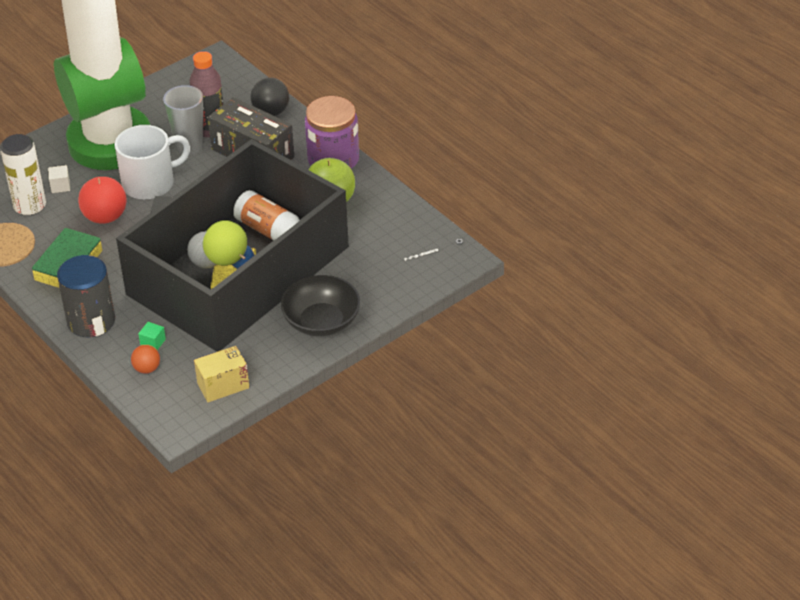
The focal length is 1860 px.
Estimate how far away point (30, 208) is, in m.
3.029
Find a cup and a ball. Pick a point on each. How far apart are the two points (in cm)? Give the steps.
Cup: pixel (186, 116), depth ≈ 307.5 cm
Ball: pixel (270, 96), depth ≈ 316.4 cm
Gap across the image ≈ 13.9 cm
Depth gap = 316.4 − 307.5 = 8.9 cm
Total distance = √(gap across the image² + depth gap²) = √(13.9² + 8.9²) = 16.5 cm
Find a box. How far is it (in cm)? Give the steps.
Pixel: (221, 374)
Edges: (197, 382), (246, 365)
Span in the image = √((246 − 197)² + (382 − 365)²) = 52 px
True span ≈ 7.7 cm
Depth = focal length × true span / span in the image = 1860 × 7.7 / 52 = 275.4 cm
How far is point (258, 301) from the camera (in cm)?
283.5
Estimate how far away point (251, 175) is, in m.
3.012
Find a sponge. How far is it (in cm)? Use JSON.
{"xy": [63, 252], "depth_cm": 293.6}
